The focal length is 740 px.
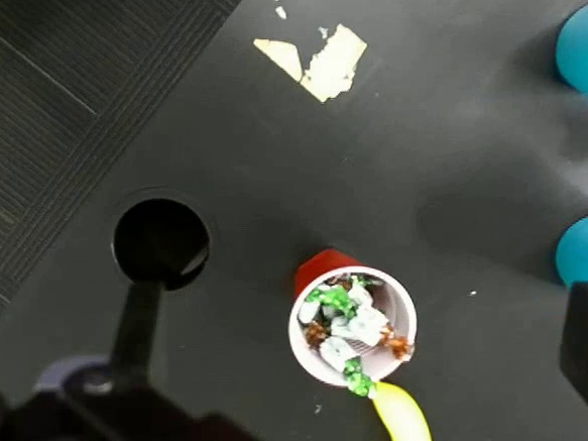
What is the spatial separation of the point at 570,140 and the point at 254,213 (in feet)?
0.766

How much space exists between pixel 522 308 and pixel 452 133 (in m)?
0.151

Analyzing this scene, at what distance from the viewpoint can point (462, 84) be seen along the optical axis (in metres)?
0.538

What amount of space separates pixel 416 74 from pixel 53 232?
3.102ft

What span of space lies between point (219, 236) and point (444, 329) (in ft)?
0.627

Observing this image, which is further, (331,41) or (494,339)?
(494,339)

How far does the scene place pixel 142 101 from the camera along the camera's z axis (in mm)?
1267

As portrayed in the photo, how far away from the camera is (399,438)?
581 millimetres

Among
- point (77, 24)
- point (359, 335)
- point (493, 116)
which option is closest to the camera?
point (359, 335)

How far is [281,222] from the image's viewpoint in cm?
56.0

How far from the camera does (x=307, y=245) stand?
1.858ft

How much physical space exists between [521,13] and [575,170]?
122mm

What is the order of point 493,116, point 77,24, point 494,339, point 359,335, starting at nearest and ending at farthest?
point 359,335 → point 493,116 → point 494,339 → point 77,24

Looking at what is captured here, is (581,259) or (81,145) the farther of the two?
(81,145)

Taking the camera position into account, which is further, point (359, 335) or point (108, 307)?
point (108, 307)

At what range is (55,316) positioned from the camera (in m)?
0.570

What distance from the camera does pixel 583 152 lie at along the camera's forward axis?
1.835 feet

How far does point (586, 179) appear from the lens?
0.565 metres

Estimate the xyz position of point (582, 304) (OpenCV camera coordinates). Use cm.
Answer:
(5.9, 1.7, 15.9)

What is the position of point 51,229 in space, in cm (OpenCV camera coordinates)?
(-44.0, 1.6, 131.1)

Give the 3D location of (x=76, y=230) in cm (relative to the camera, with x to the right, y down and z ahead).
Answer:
(-16.6, 0.8, 55.1)

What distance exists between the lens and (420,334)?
59.3cm

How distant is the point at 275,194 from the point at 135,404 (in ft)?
1.467
